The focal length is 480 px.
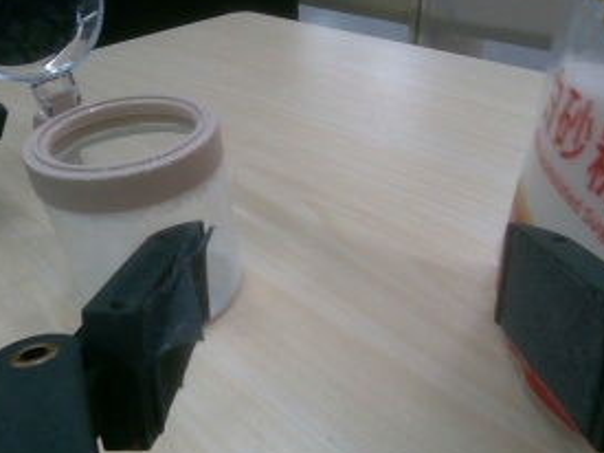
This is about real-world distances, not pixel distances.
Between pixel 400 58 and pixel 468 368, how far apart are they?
408 mm

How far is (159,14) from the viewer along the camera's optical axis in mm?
1091

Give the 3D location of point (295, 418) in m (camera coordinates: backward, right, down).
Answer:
(-0.192, -0.003, 0.077)

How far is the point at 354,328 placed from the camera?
227 millimetres

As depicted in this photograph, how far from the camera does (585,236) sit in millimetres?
145

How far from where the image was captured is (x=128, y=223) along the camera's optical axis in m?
0.184

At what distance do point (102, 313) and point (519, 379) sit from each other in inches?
7.35

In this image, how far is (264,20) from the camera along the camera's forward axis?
67.9 centimetres

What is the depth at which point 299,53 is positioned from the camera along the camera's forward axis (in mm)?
556

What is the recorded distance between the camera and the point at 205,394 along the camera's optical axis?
0.667ft

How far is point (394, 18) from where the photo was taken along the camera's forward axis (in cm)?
177.2

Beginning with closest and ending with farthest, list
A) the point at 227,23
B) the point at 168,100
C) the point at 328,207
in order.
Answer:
the point at 168,100, the point at 328,207, the point at 227,23

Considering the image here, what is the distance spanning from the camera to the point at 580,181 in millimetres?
145

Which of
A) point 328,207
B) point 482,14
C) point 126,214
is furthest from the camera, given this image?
point 482,14

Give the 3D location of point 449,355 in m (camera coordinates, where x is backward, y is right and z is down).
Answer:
(-0.212, 0.065, 0.057)

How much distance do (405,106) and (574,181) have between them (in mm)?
293

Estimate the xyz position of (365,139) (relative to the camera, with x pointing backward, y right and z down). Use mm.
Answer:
(-380, 51, -69)

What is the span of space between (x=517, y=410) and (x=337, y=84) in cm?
36.1

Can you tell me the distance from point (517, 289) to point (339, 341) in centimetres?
13.6

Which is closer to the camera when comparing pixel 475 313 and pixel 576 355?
pixel 576 355

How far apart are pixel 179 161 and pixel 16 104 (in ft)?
1.286

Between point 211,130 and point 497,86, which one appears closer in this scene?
point 211,130

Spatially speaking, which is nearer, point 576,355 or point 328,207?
point 576,355
